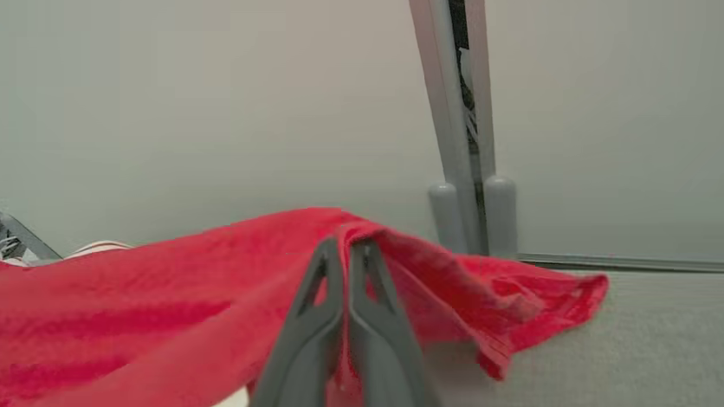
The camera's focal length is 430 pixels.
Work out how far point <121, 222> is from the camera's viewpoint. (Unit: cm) about 75.9 cm
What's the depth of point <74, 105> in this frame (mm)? about 572 mm
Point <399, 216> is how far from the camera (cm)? about 58.9 cm
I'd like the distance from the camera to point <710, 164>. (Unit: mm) about 441 mm
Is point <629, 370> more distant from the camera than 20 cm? yep
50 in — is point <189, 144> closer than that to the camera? yep
